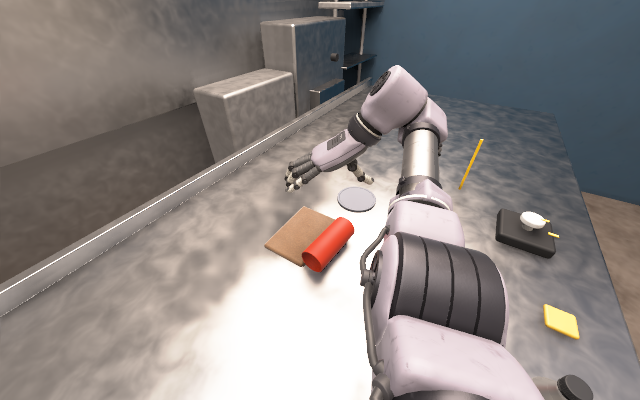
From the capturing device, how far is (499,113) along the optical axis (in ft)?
4.44

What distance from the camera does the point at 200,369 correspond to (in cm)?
42.4

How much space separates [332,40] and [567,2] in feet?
5.39

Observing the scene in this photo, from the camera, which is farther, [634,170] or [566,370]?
[634,170]

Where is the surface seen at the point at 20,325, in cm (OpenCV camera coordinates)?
(-58.3, 24.4, 48.0)

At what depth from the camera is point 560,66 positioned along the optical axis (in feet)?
6.23

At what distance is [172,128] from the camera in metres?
1.43

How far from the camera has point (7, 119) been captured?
0.86 metres

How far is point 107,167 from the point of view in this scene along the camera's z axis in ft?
4.01

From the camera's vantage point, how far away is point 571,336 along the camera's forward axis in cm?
45.9

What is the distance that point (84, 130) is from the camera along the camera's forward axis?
1048 millimetres

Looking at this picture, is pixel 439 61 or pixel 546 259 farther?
pixel 439 61

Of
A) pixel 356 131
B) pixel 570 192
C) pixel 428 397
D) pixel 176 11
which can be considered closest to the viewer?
pixel 428 397

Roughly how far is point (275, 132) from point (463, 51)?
81.83 inches

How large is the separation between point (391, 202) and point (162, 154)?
1.52m

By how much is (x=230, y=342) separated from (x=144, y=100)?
1.26 meters

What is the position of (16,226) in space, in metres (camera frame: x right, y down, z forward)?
(-1.253, 0.109, 1.018)

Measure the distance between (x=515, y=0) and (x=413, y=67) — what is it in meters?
0.81

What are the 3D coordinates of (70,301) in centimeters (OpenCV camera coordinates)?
(-52.4, 21.3, 51.8)

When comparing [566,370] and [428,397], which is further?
[566,370]

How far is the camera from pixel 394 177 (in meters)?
0.87

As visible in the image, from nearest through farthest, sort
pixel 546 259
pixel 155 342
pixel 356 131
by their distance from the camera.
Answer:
1. pixel 356 131
2. pixel 155 342
3. pixel 546 259

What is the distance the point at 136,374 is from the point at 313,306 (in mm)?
321
